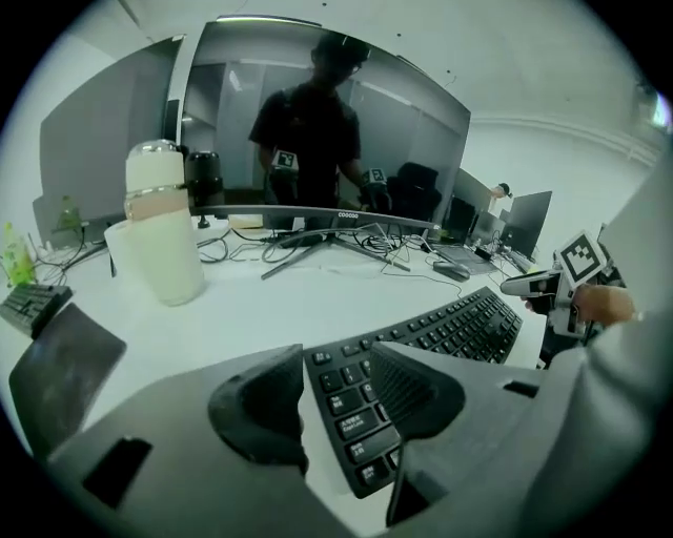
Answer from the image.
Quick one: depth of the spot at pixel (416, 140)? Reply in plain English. About 10.6 in from the camera.
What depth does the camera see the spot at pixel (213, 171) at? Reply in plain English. Estimated at 7.8 in.
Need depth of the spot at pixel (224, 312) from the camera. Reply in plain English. The spot at pixel (224, 312) sits about 7.1 in away.
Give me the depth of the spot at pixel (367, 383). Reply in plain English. Depth: 4.5 in.
